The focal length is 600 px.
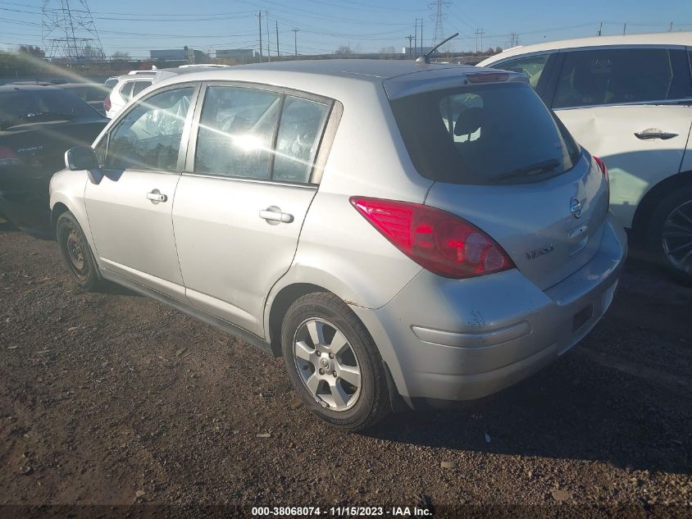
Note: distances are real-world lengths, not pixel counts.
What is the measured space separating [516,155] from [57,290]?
4189 millimetres

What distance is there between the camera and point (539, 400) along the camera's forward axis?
3216 mm

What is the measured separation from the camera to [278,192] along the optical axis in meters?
3.11

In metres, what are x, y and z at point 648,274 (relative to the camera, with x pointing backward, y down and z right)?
(-4.99, 0.12, 2.53)

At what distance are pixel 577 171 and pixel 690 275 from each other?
2.10 m

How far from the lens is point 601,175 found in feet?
11.7

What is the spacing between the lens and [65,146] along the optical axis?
6963 mm

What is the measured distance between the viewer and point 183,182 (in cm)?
369

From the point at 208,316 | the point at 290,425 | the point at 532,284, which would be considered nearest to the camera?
the point at 532,284

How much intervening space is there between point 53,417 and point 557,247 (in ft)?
9.31

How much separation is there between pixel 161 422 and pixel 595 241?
254 cm

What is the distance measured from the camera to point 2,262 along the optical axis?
620 cm

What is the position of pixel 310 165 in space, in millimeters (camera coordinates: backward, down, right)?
(-3031, -477, -180)

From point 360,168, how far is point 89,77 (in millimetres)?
40961

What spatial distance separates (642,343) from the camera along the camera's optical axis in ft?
12.5

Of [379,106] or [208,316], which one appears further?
[208,316]

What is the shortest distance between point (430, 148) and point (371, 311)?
79 cm

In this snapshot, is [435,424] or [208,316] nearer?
[435,424]

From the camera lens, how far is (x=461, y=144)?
2.86m

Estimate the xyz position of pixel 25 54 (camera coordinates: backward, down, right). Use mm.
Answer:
(-50294, -17226, -26902)

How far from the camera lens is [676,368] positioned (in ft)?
11.5

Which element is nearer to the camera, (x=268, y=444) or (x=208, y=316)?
(x=268, y=444)

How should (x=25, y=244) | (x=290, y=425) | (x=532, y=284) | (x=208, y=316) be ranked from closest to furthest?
(x=532, y=284) < (x=290, y=425) < (x=208, y=316) < (x=25, y=244)
